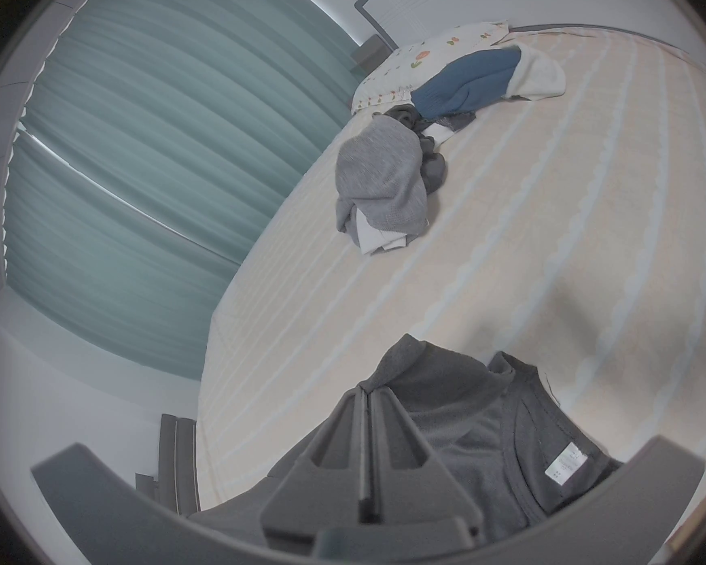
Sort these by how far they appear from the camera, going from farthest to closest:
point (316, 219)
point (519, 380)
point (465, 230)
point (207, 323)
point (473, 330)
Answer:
point (207, 323) → point (316, 219) → point (465, 230) → point (473, 330) → point (519, 380)

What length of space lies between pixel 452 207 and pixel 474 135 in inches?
6.76

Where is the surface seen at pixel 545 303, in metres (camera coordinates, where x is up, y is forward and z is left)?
(-0.019, 0.145, -0.174)

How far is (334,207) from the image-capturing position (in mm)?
558

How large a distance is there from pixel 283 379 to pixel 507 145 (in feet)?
1.833

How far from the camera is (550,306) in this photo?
0.462 ft

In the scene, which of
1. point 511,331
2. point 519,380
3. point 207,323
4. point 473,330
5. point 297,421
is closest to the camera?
point 519,380

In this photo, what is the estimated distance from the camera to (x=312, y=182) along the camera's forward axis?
865 mm

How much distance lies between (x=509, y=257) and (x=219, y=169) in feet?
5.070

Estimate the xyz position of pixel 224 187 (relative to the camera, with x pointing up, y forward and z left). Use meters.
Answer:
(0.619, 1.179, 0.847)

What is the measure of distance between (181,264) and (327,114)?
150.7 centimetres

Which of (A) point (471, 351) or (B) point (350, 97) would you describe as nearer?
(A) point (471, 351)

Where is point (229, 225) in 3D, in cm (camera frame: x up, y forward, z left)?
(39.2, 131.8, 86.4)

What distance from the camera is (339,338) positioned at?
0.317 metres

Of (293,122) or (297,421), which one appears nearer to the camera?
(297,421)

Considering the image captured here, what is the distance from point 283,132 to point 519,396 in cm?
156.2

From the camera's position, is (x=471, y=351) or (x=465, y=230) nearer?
(x=471, y=351)

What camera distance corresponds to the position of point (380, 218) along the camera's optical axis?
0.269 m

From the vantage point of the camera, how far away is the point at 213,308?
1.625m

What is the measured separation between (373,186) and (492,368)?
264 millimetres

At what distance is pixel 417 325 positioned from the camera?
0.766 feet

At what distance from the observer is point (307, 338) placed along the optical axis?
0.376 m

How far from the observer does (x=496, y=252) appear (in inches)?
7.81
